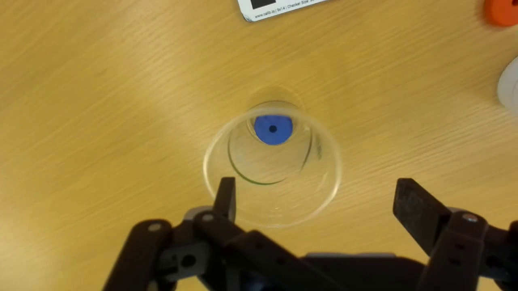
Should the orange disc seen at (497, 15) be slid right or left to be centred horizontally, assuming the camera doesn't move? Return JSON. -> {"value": "left"}
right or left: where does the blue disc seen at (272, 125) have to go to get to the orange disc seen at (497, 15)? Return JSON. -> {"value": "right"}
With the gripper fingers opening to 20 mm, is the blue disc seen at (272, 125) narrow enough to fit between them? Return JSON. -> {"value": false}
